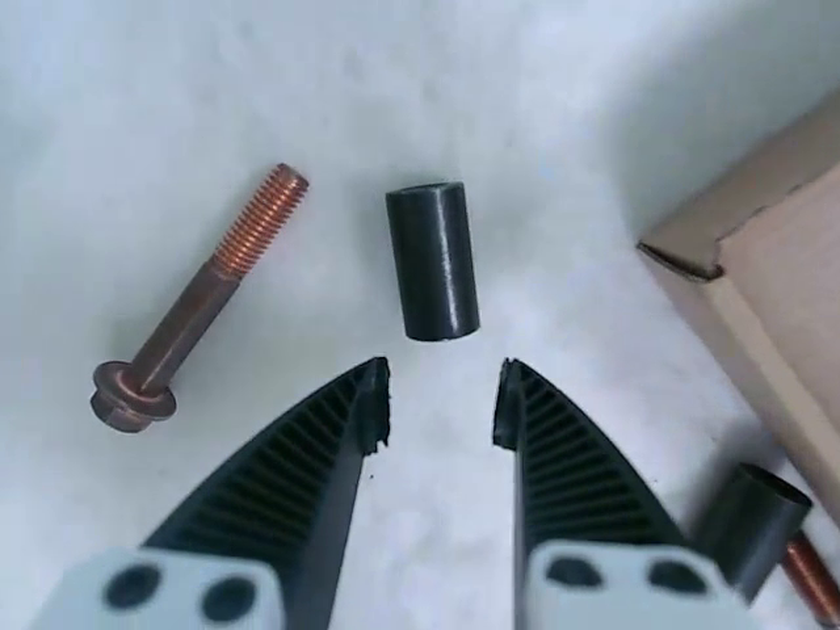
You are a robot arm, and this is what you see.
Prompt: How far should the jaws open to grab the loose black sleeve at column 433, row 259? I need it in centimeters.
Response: Approximately 1.9 cm.

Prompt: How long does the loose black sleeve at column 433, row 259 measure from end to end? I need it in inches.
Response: About 1.5 in, I think.

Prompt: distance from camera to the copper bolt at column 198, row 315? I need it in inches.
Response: That's 6.0 in.

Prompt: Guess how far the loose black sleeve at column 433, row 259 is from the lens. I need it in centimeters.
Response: 14.3 cm, roughly.

